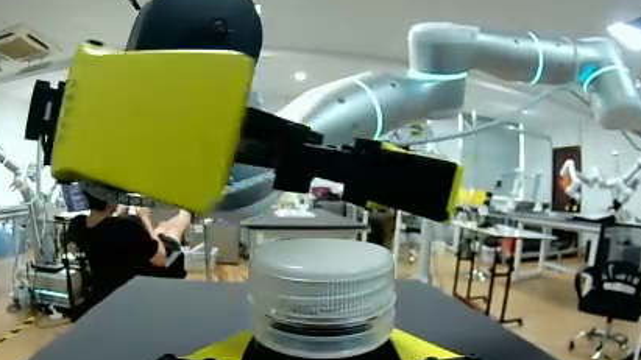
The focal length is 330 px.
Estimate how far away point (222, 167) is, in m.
0.072
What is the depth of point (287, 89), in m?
4.864
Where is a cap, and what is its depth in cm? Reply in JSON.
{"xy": [322, 295], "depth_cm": 8.0}
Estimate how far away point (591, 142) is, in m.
4.495
